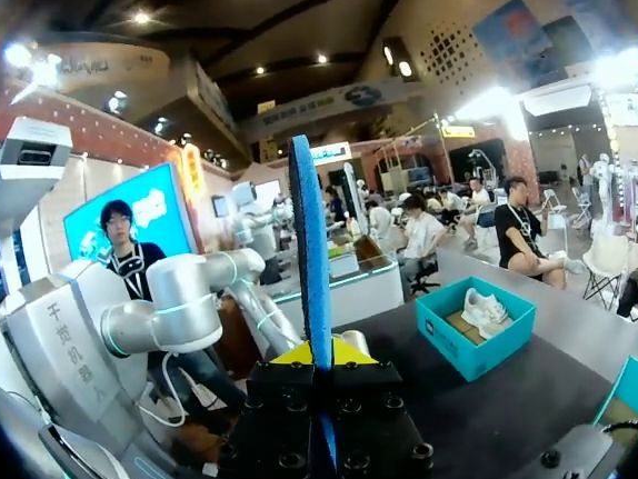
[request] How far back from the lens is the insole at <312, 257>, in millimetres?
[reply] 87mm
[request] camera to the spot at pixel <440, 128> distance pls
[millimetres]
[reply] 5195mm
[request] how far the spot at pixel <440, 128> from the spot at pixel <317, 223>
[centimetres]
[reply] 677.6cm
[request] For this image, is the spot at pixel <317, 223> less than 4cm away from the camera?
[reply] nope
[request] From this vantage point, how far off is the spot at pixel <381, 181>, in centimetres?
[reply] 668.5cm
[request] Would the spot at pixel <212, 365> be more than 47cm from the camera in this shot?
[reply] yep
